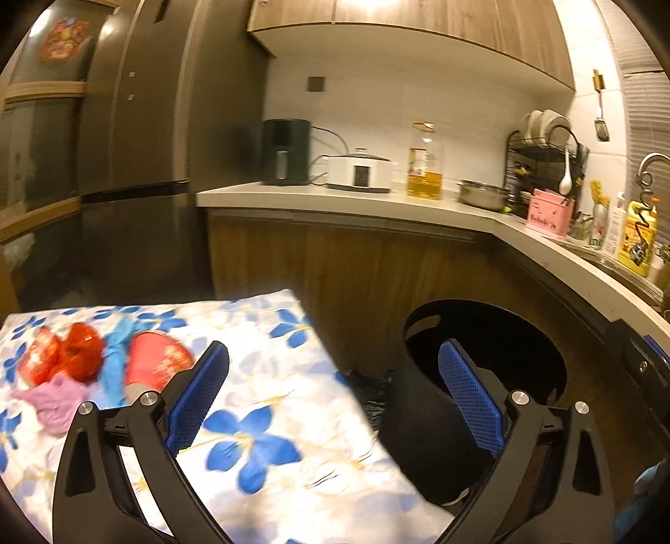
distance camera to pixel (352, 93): 1058 millimeters
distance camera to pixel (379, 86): 1027 millimeters
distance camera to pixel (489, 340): 341 millimeters
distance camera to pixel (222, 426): 208 millimeters
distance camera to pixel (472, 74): 908 millimeters
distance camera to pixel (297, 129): 978 millimeters
